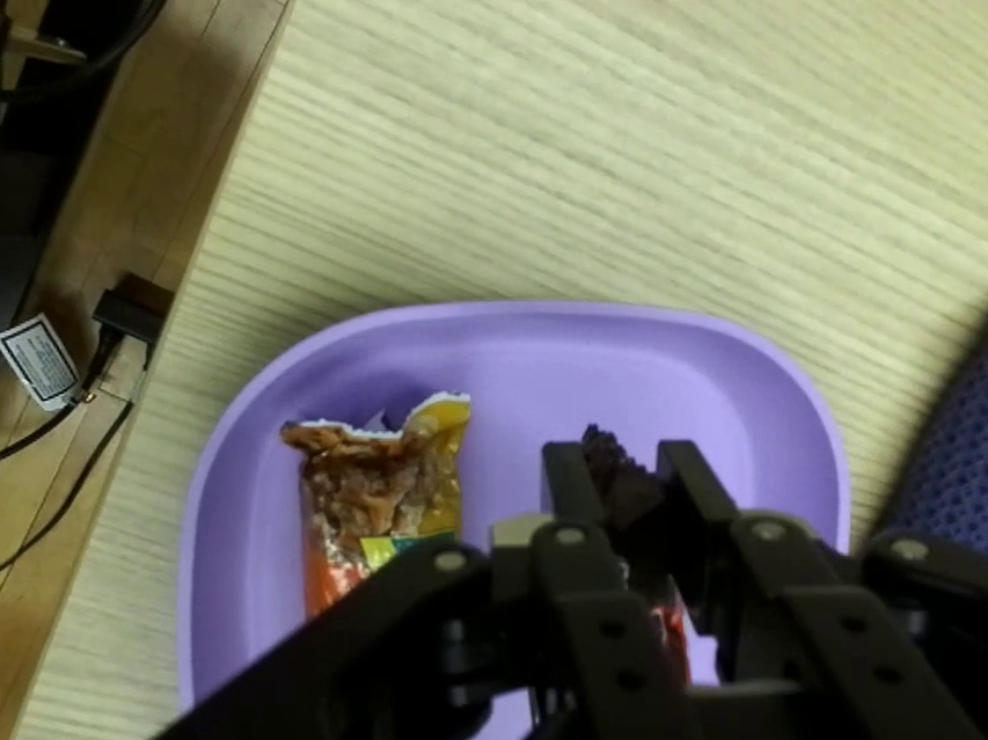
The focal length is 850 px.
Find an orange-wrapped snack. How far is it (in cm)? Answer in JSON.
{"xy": [381, 484], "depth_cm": 21.6}
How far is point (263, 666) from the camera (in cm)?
10.0
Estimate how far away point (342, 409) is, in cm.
23.3
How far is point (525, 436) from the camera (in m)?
0.247
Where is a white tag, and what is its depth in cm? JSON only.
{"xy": [30, 345], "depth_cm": 83.5}
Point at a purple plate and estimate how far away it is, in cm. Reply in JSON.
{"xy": [664, 374], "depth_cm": 24.8}
